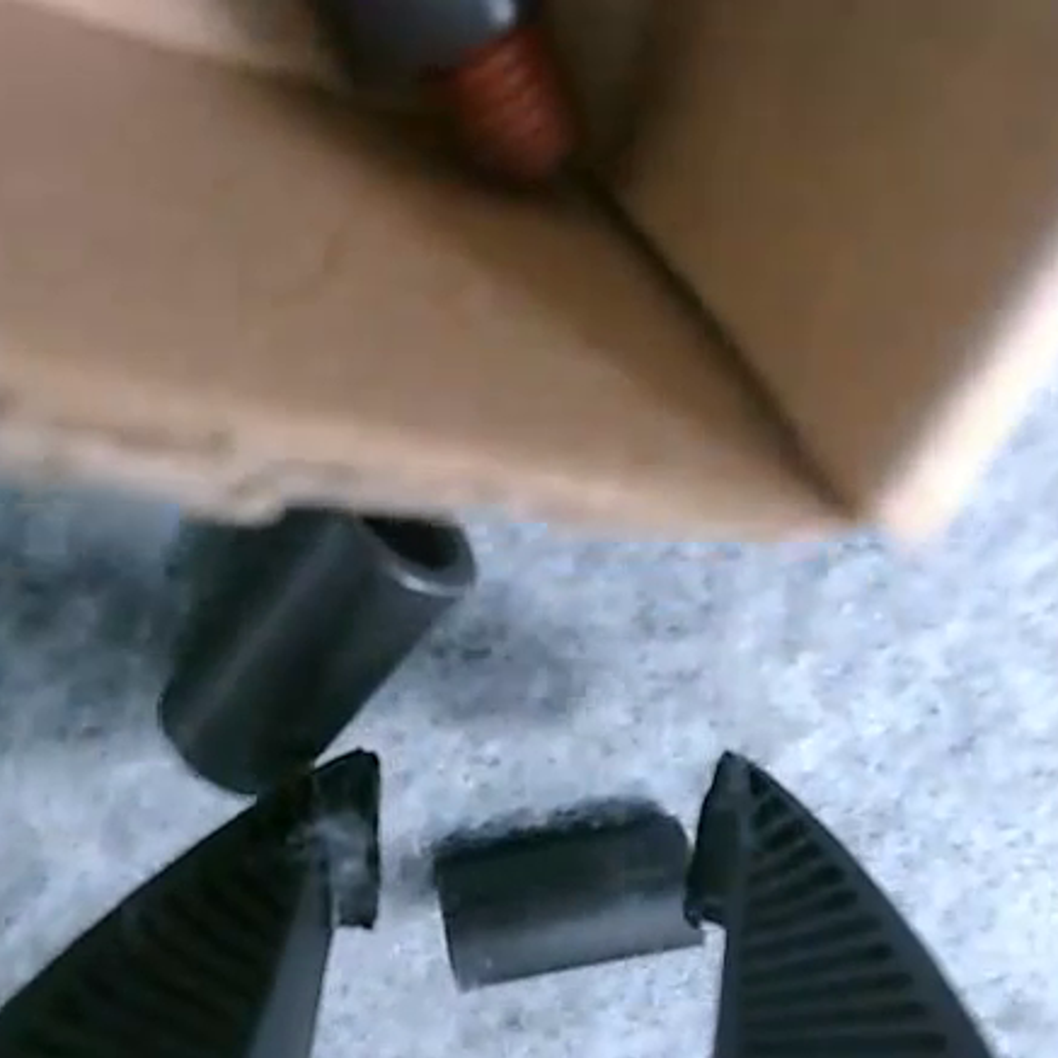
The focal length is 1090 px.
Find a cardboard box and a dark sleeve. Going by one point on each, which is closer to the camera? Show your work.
Cardboard box: at (260, 269), depth ≈ 6.1 cm
Dark sleeve: at (567, 892), depth ≈ 14.0 cm
Compare the depths: 6.1 < 14.0
Closer: cardboard box
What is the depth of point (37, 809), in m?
0.132
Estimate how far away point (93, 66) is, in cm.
7.3
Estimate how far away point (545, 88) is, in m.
0.077
